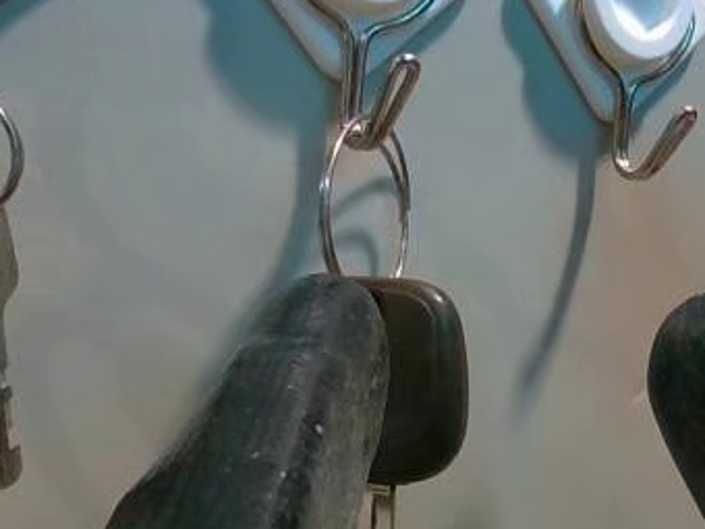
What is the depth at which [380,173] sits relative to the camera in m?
0.157

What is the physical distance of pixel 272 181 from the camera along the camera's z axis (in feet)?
0.486

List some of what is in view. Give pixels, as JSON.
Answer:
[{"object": "bare wire", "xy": [625, 144]}, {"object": "car key", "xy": [413, 357]}]

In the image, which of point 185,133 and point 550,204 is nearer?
point 185,133

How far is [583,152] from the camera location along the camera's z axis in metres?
0.179

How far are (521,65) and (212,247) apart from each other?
73 millimetres

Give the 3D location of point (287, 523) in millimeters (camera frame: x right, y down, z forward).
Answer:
(-5, 19, 62)

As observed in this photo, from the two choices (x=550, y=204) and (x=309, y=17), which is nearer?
(x=309, y=17)

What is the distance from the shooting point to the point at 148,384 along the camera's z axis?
142 mm

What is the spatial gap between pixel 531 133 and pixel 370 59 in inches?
1.58

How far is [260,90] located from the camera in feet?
0.478

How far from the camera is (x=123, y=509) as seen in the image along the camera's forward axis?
7.0 cm

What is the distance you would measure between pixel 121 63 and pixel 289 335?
0.071 meters

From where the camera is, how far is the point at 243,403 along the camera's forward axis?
0.072 metres

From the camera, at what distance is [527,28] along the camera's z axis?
168 millimetres

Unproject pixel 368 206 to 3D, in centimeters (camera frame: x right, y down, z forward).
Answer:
(0.3, -1.1, 15.6)
